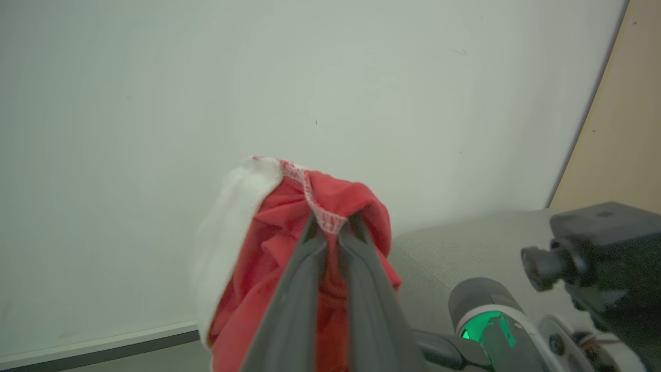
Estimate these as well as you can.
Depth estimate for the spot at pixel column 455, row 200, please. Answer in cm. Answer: Looks like 94.9 centimetres.
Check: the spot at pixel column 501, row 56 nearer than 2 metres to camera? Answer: yes
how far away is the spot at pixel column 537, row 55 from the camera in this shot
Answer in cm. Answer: Depth: 85.8 centimetres.
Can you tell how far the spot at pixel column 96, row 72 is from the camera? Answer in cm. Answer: Its depth is about 38.5 centimetres.
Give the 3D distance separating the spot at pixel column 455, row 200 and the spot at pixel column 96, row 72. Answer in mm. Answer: Around 1050 millimetres, point to point.
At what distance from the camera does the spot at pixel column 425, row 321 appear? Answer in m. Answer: Looks like 0.530 metres.
